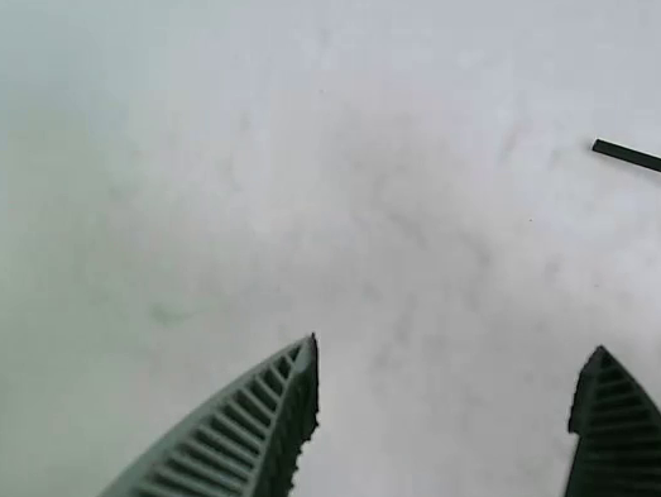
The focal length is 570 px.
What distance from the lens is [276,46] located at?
19.4cm

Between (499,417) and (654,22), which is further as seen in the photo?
(654,22)

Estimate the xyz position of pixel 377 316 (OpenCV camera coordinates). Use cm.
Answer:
(1.4, 2.1, 17.7)

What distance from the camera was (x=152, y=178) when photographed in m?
0.185

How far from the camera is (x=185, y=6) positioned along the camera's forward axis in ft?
0.645

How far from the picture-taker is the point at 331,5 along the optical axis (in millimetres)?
196

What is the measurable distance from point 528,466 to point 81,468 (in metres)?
0.130

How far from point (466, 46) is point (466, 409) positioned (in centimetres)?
11.8

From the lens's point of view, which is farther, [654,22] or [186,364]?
[654,22]

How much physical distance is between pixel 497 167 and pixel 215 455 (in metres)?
0.133

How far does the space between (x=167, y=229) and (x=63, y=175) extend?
38 millimetres

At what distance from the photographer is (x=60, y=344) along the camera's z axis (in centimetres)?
17.6

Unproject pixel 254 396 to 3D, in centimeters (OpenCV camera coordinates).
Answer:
(-1.4, 2.8, 10.8)

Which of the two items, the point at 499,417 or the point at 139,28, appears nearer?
the point at 499,417

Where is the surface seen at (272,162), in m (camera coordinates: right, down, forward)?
(-0.019, -0.028, 0.187)

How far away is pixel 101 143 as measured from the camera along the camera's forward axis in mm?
188

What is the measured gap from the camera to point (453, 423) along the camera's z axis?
0.172 meters

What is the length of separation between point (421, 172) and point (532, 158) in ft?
0.120

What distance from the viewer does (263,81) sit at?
19.2 cm

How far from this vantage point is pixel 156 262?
0.180 m

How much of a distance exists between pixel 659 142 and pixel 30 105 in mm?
206
